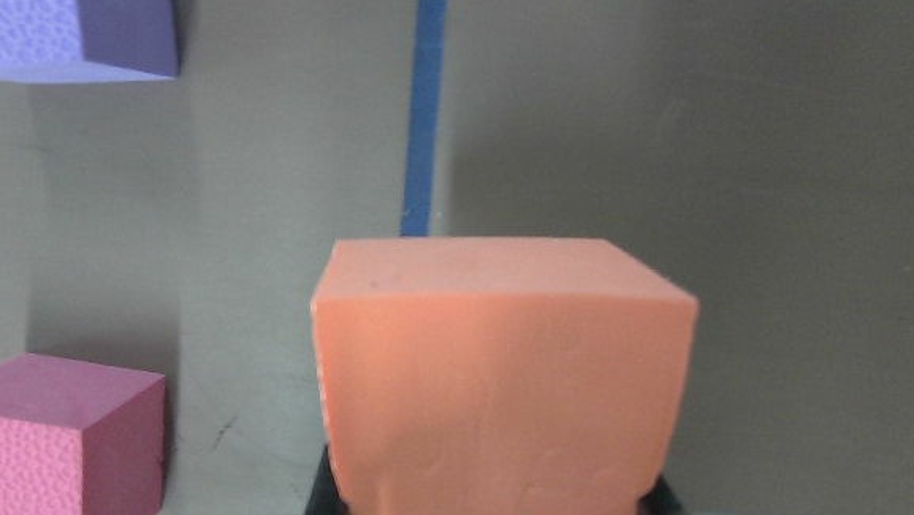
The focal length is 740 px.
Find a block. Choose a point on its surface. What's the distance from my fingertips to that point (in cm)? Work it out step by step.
Where the fingertips would meet: pixel (484, 478), depth: about 15.9 cm
Block: pixel (504, 373), depth: about 12.0 cm
Forward = object depth - fingertip depth = 12.0 - 15.9 = -3.9 cm
Right of the fingertips: about 0.0 cm
Down from the fingertips: about -2.7 cm
Total distance = sqrt(forward^2 + right^2 + down^2) = sqrt((-3.9)^2 + 0.0^2 + (-2.7)^2) = 4.7 cm
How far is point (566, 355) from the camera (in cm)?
11.9
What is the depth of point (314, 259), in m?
0.273
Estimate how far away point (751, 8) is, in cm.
23.8
